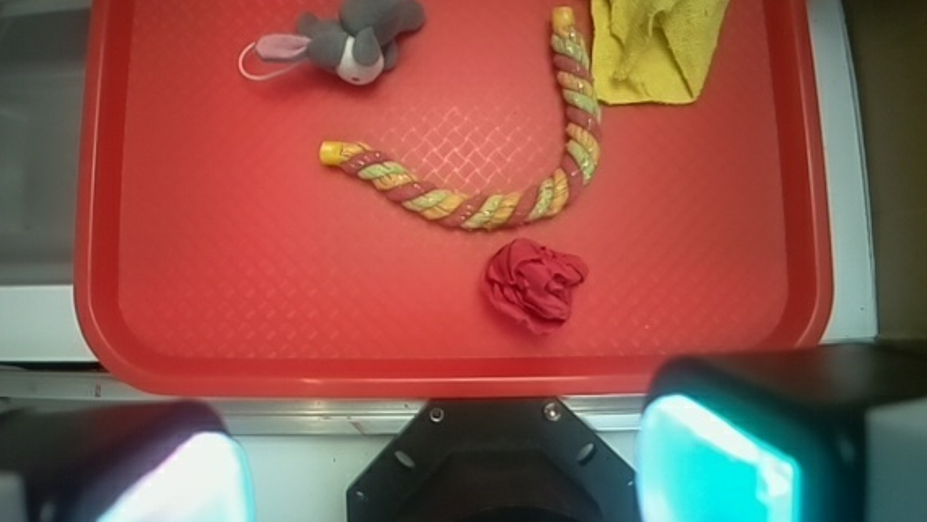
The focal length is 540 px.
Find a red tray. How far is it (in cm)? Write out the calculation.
Location: (202, 290)
Edges: (82, 134), (817, 127)
Size in the image = √((817 − 82)² + (134 − 127)²) = 735 px
Actual size ≈ 41.0 cm
Depth = focal length × actual size / size in the image = 540 × 41.0 / 735 = 30.1 cm
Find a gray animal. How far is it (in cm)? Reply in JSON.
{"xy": [348, 34], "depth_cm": 27.5}
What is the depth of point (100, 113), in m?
0.283
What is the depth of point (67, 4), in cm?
30.1
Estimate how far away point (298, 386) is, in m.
0.274
